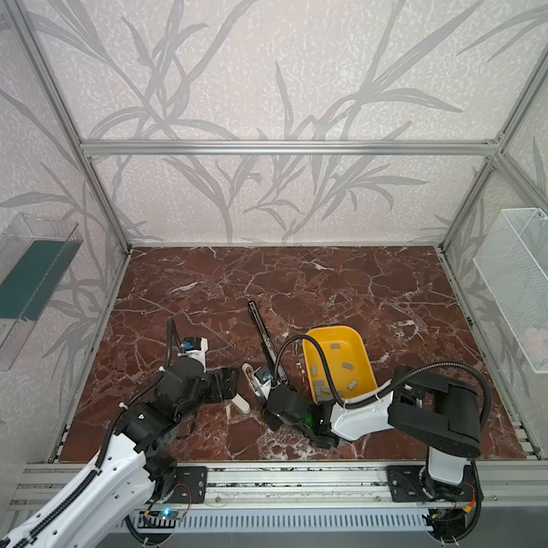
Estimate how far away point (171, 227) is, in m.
1.222
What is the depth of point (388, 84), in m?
0.862
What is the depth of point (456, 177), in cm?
107.6
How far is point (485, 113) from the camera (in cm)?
91.4
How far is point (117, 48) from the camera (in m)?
0.787
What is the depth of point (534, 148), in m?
0.871
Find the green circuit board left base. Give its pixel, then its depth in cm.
(169, 514), 71.9 cm
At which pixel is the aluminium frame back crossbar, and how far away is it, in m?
(259, 147), 0.982 m
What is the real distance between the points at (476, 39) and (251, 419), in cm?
106.3
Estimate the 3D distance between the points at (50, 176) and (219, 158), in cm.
45.1
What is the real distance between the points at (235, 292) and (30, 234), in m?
0.569
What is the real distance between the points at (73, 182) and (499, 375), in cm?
135.2
